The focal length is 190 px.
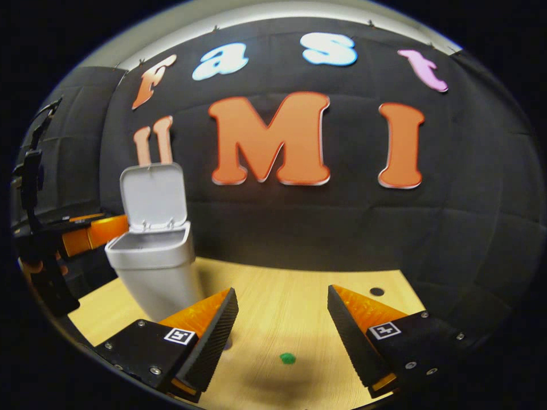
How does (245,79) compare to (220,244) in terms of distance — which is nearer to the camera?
(245,79)

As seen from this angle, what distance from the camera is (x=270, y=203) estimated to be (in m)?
0.550

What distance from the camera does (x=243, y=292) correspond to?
0.513 metres

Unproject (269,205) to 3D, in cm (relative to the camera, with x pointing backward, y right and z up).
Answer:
(-55.4, -1.1, -0.3)

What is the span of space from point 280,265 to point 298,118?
1.776ft

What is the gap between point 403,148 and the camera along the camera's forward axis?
41.9cm

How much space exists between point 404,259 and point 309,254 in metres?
0.370

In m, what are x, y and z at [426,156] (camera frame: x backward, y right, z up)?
(-0.406, 0.474, 0.177)

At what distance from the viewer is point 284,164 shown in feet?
1.649

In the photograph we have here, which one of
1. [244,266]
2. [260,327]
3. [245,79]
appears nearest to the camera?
[260,327]

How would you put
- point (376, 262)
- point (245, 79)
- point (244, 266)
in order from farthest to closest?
point (244, 266) → point (376, 262) → point (245, 79)

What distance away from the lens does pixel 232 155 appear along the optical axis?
0.523m

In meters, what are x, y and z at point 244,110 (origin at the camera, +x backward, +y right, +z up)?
(-0.473, -0.087, 0.316)

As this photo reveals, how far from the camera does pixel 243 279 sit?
58.1 cm

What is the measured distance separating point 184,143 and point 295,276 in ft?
2.143

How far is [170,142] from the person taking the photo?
55.6 cm

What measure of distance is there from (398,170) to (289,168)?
327 mm

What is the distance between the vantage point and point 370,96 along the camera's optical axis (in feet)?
1.279

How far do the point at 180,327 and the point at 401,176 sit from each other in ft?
1.963

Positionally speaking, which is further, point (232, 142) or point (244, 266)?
point (244, 266)

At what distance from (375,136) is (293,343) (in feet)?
2.083

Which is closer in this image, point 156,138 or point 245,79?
point 245,79

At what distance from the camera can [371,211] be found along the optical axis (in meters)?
0.498
